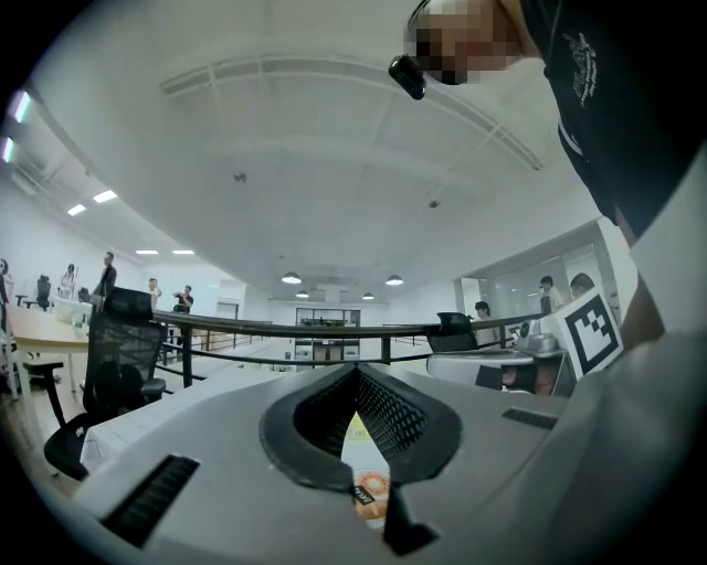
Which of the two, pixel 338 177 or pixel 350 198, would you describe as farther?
pixel 350 198

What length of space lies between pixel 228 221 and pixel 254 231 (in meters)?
0.900

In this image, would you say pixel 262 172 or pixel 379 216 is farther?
pixel 379 216

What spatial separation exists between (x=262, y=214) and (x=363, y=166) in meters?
2.462

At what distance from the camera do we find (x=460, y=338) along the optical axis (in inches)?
41.80

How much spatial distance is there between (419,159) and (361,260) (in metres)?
3.578

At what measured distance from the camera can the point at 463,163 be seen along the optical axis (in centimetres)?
219.0

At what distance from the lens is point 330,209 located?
3436 millimetres

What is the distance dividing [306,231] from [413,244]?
2.952 meters

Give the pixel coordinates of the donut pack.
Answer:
[371, 491]

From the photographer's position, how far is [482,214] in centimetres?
296.1

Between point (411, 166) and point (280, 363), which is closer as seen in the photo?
point (280, 363)

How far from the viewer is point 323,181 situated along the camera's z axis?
2.762 m

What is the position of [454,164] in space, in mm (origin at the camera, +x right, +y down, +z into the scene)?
(1708, -2002, 2252)

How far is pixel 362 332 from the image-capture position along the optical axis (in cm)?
107.2

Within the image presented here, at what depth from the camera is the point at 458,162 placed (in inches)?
86.29

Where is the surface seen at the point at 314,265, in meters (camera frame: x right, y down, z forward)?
(-1.410, -0.580, 5.754)

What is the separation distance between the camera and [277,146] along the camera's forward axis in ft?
6.557
